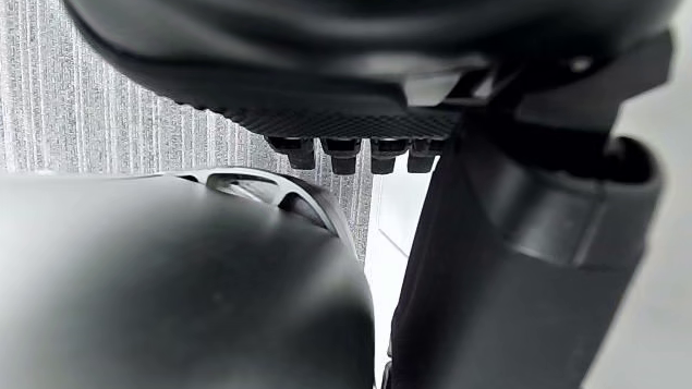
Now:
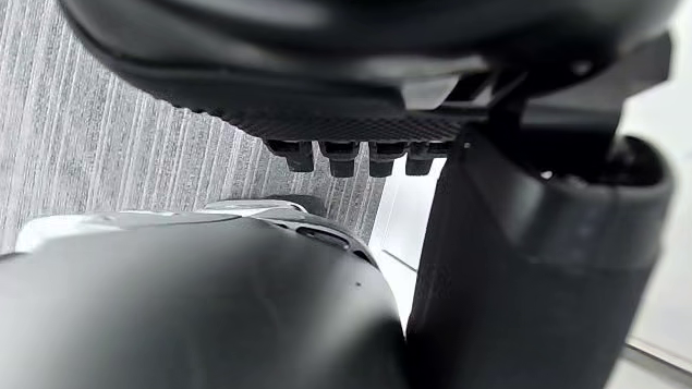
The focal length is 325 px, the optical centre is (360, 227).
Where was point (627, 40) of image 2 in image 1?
on the gripper
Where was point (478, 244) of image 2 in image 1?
on the gripper
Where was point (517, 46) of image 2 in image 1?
on the gripper
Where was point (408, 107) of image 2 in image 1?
on the gripper
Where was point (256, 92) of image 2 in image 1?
on the gripper
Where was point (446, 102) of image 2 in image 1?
on the gripper
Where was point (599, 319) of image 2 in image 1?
on the gripper
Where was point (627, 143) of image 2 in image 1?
on the gripper
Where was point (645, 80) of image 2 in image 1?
on the gripper
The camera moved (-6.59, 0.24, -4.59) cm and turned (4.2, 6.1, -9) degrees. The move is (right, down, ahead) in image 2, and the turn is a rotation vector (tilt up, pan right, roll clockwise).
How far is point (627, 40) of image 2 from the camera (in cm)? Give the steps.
Match in image 1: it moves with the camera, so can't triangulate
Estimated depth ~ 4.5 cm
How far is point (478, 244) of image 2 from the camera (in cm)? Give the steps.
Match in image 1: it moves with the camera, so can't triangulate
Estimated depth ~ 5.1 cm
